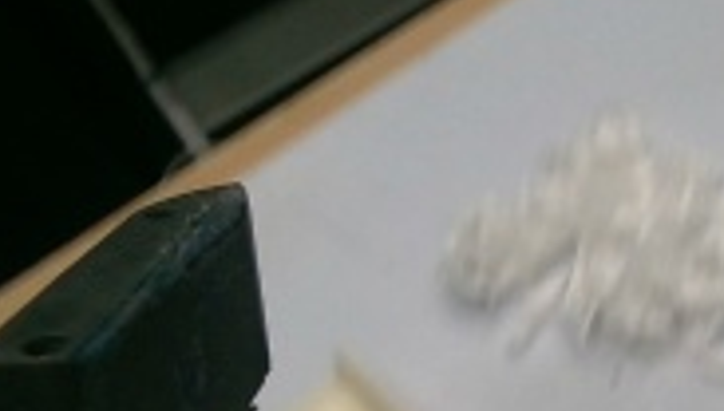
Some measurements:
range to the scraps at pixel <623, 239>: 29.9 cm
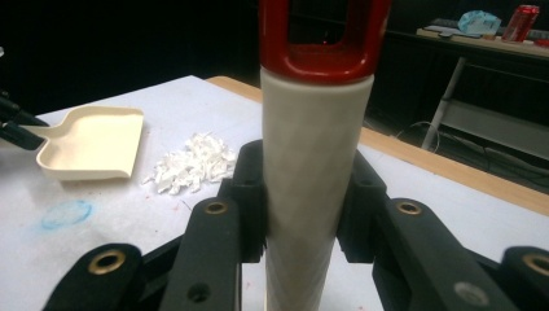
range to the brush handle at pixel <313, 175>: 7.1 cm
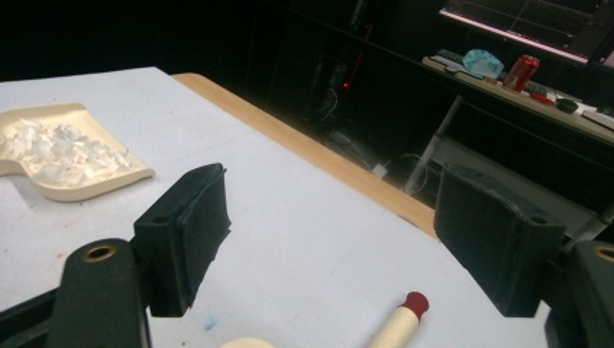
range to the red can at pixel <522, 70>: 102.1 cm
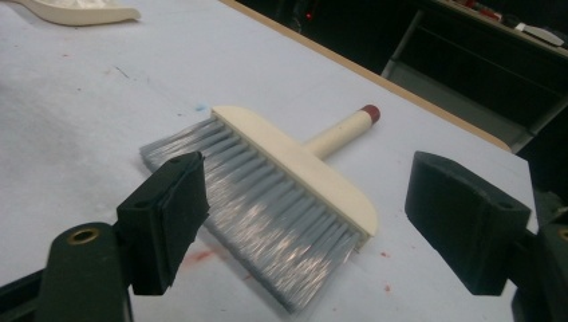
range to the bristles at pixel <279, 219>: 19.2 cm
